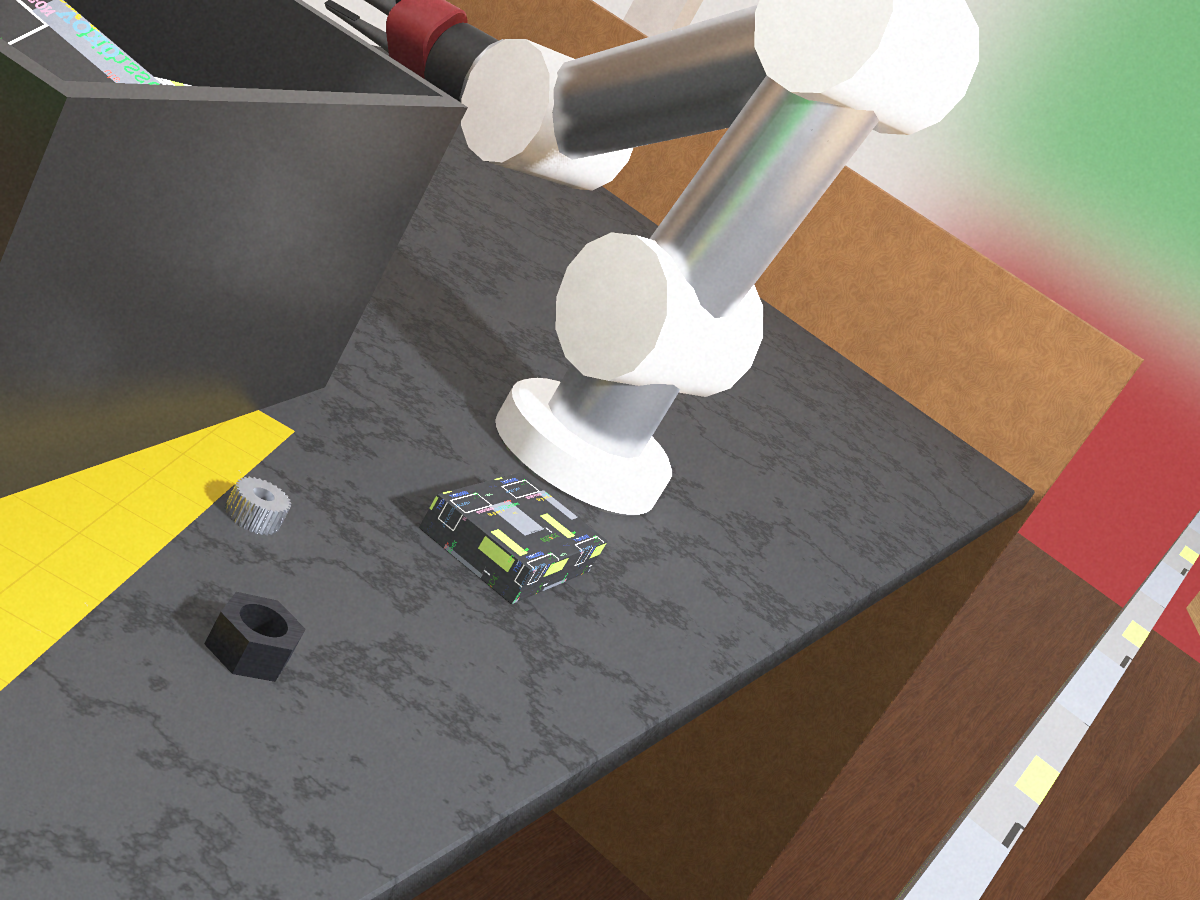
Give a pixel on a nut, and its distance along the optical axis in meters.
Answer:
(254, 636), 0.698 meters

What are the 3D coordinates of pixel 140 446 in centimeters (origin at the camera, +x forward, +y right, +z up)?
(82.7, -25.7, 0.2)

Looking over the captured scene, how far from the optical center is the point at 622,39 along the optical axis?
6.714 feet

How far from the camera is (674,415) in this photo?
137.2 cm

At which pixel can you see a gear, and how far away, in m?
[257, 505], 0.811 m

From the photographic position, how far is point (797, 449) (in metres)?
1.480

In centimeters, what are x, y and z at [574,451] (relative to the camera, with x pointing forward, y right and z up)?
(107.0, -1.8, -0.1)

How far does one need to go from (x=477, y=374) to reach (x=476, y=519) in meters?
0.313

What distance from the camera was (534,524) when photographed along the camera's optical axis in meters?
0.945

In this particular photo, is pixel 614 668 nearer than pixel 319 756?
No

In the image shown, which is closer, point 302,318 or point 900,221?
point 302,318

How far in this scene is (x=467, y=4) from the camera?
215.4 cm

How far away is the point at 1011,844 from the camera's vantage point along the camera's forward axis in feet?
1.880

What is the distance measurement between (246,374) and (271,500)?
4.07 inches

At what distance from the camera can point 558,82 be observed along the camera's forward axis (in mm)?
1221

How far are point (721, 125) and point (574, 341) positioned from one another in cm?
20.1

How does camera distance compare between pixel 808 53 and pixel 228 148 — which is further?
pixel 808 53

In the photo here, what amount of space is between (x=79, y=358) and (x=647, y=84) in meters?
0.554

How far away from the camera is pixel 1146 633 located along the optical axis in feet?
3.022
